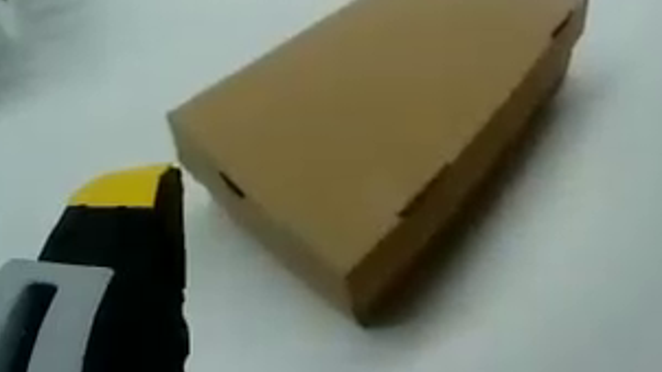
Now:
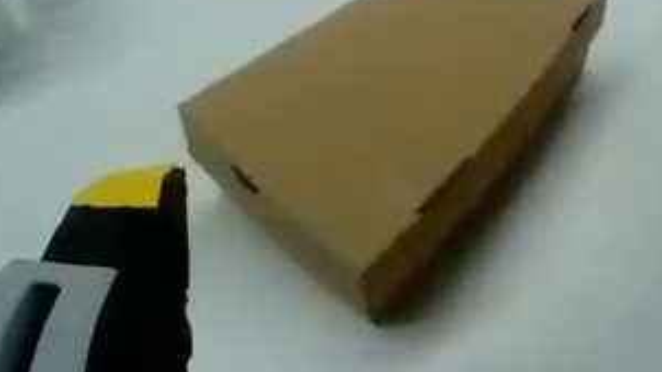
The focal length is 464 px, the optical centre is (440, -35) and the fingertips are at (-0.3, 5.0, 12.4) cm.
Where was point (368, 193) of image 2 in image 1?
[352, 199]
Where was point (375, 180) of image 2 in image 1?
[358, 186]
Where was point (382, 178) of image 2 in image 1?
[366, 184]
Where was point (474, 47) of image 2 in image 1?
[454, 55]
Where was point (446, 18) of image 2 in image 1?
[427, 27]
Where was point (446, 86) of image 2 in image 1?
[426, 94]
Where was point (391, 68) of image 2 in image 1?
[373, 77]
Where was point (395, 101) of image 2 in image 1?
[377, 109]
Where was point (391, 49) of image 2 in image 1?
[373, 58]
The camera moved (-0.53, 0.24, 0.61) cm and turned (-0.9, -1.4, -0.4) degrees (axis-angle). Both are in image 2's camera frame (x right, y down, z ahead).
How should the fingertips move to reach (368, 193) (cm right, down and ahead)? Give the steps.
Same point in image 1: (352, 199)
Lens distortion: too large to triangulate
Depth by eye ~ 19.6 cm
Right of the camera ~ -3.4 cm
Down from the camera ~ 10.6 cm
Offset = (right, down, depth) - fingertips = (-3.4, 10.6, 19.6) - (-0.3, 5.0, 12.4) = (-3.1, 5.6, 7.2) cm
If I closed now, would that point be between the fingertips? no
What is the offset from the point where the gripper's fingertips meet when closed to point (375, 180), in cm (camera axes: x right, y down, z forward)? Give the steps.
Same point in image 1: (358, 186)
Lens distortion: too large to triangulate
Depth by eye ~ 20.3 cm
Right of the camera ~ -3.1 cm
Down from the camera ~ 10.3 cm
Offset = (right, down, depth) - fingertips = (-3.1, 10.3, 20.3) - (-0.3, 5.0, 12.4) = (-2.8, 5.3, 7.9) cm
If I closed now, would that point be between the fingertips? no
